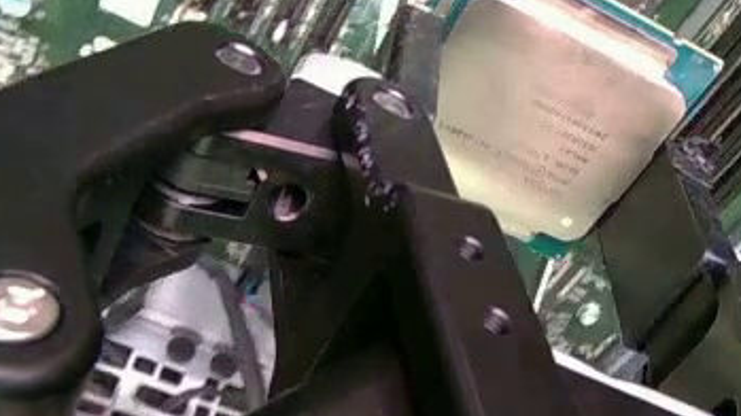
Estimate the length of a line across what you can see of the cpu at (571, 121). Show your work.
Actual size: about 4.3 cm
Endpoints: (440, 46), (648, 165)
Size in the image = sqrt((648 - 440)^2 + (165 - 46)^2) = 240 px
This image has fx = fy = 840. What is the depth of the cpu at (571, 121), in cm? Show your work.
Depth = focal length * actual size / size in the image = 840 * 4.3 / 240 = 15.1 cm
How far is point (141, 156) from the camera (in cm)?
8.3
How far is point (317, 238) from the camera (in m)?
0.106
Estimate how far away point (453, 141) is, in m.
0.148
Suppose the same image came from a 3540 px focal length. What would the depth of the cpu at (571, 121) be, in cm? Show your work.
Depth = focal length * actual size / size in the image = 3540 * 4.3 / 240 = 63.4 cm
